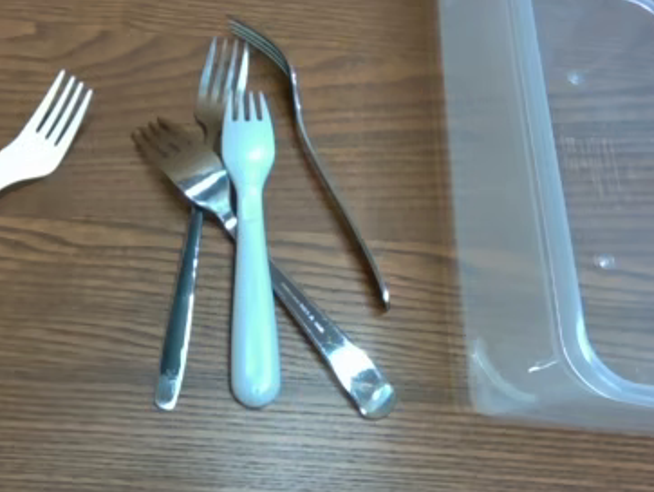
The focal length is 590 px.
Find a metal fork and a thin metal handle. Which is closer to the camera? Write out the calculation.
Metal fork: at (252, 35), depth ≈ 33.2 cm
Thin metal handle: at (176, 348), depth ≈ 26.8 cm
Depths: 26.8 < 33.2
Answer: thin metal handle
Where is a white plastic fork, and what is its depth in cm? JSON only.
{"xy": [248, 129], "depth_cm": 28.6}
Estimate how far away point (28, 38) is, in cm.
32.3
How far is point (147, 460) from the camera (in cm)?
25.1
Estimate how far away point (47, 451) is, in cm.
24.8
